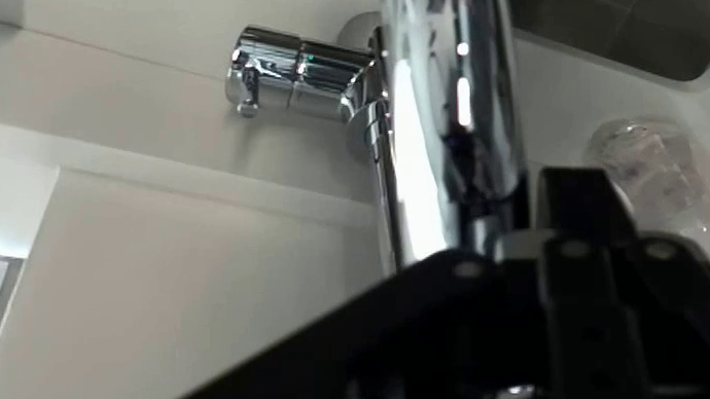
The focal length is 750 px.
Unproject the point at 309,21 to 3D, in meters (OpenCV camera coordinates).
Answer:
(-0.031, -0.122, 0.513)

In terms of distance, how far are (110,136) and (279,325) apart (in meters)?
0.15

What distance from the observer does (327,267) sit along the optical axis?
468 mm

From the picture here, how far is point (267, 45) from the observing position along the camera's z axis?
44.5 cm

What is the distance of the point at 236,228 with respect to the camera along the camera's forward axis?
467mm

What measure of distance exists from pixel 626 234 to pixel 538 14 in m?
0.58

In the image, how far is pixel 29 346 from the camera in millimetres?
365

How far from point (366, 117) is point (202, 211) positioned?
4.49 inches

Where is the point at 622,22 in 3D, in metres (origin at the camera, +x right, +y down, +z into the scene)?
(0.259, -0.172, 0.701)

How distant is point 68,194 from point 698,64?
0.47m

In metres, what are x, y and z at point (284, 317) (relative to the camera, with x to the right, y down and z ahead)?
(-0.038, 0.064, 0.429)

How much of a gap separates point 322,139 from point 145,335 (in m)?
0.19

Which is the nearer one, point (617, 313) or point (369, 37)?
point (617, 313)

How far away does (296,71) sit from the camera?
44.7cm

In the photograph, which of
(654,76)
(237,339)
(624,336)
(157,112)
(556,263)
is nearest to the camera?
(624,336)

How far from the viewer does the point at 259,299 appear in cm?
43.2

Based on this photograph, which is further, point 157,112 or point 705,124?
point 705,124

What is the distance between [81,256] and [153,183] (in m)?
0.07

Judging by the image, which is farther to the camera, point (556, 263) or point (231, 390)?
point (556, 263)

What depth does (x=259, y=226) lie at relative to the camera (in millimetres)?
476

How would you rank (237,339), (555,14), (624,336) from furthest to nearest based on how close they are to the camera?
(555,14)
(237,339)
(624,336)

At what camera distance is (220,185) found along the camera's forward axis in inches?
18.53

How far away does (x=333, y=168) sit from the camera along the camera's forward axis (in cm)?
50.7
